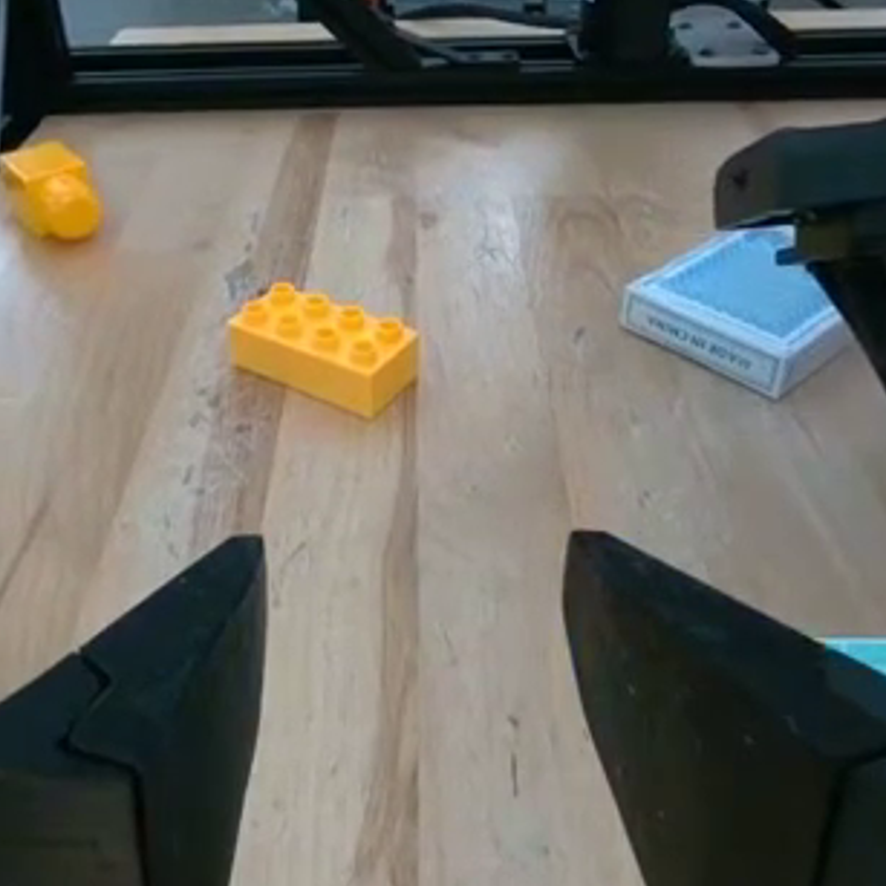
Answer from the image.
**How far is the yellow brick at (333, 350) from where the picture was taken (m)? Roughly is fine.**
0.32

